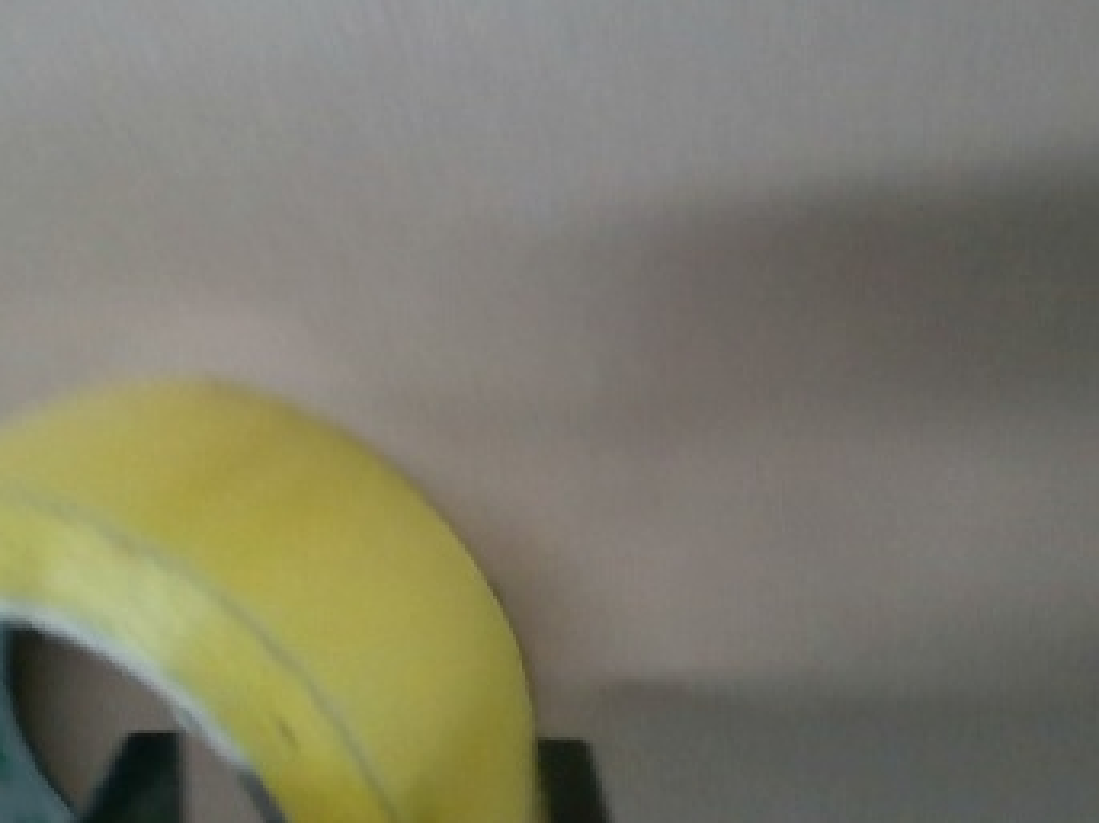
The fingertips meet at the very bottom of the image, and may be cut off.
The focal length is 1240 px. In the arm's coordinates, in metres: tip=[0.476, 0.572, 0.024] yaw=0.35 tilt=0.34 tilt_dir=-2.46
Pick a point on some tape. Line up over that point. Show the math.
Tape: pixel (203, 536)
Going straight down, the gripper lands at: (362, 808)
Offset right in the picture ≈ -0.013 m
Offset up in the picture ≈ 0.042 m
Picture right, in the arm's axes = (cos(yaw), sin(yaw)) = (cos(0.35), sin(0.35)) = (0.939, 0.343)
Picture up, in the arm's axes = (-sin(yaw), cos(yaw)) = (-0.343, 0.939)
Move = offset right × picture right + offset up × picture up = -0.013 × (0.939, 0.343) + 0.042 × (-0.343, 0.939) = (-0.027, 0.035) m
New position = tip + move = (0.476, 0.572) + (-0.027, 0.035) = (0.449, 0.607) m
Distance to move = √((-0.027)² + 0.035²) = 0.044 m
Lined up already (within 0.02 m)? 0.044 ≥ 0.02, so no
